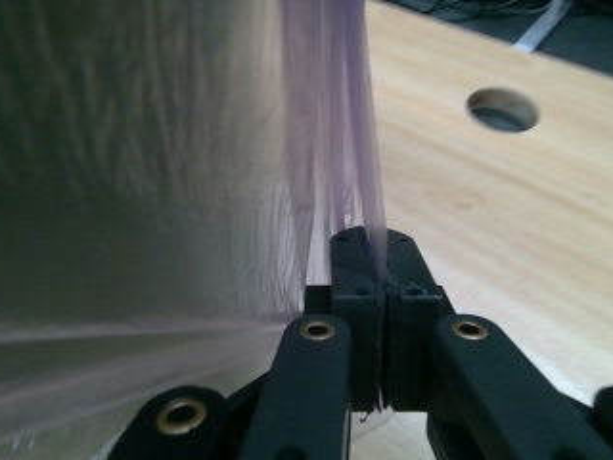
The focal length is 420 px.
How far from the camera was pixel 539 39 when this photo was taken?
1.45 meters

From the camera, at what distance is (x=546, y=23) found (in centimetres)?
149.1

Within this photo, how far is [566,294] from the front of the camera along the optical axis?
0.20 m

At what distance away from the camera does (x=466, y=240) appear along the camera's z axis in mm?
218

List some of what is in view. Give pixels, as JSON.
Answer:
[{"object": "bin", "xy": [102, 156]}]

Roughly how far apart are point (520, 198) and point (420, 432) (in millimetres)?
144

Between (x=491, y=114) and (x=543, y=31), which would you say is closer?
(x=491, y=114)

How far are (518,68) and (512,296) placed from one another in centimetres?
20.3

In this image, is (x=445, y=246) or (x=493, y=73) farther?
(x=493, y=73)

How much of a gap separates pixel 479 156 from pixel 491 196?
0.110ft

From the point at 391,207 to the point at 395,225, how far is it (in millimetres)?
12

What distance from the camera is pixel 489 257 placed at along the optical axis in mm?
211

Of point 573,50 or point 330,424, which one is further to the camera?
point 573,50

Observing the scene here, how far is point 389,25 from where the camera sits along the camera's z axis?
35.2cm

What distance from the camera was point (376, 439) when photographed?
0.539ft

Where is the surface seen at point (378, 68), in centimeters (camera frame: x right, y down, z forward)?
(5.5, -12.4, 31.5)

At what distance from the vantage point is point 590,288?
0.651 feet

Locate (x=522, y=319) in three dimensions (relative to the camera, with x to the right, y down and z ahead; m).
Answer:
(0.103, 0.042, 0.191)
